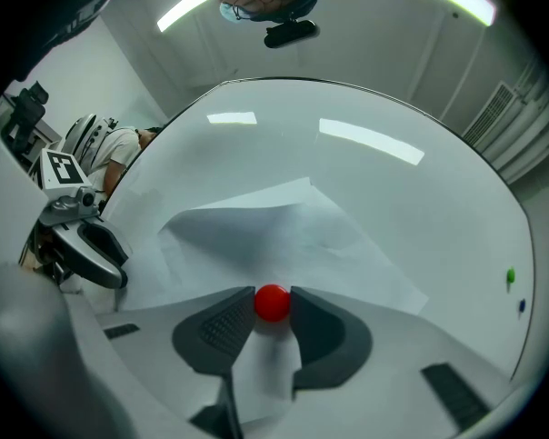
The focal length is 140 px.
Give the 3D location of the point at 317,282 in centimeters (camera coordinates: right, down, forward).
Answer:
(3.8, 5.5, 11.1)

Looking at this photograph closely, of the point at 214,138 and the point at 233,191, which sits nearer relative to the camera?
the point at 233,191

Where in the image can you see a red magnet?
(273,303)

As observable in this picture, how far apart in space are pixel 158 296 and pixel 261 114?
29.7 cm

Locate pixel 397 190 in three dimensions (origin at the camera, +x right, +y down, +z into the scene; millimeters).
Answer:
(130, -31, 115)

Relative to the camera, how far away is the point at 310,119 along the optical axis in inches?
7.00

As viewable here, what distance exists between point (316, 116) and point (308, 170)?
0.117m

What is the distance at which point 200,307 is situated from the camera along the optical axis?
0.112 meters

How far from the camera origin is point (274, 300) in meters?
0.108

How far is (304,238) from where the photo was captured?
11.4 centimetres

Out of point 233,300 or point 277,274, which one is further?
point 277,274

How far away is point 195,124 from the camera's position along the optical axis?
0.237 m

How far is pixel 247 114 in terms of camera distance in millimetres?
212

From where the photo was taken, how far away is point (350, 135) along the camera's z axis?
154 millimetres

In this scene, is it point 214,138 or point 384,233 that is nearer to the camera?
point 384,233

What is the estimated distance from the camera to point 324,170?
13.7cm

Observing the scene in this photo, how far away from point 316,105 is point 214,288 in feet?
1.005

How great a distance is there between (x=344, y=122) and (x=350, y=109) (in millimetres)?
51
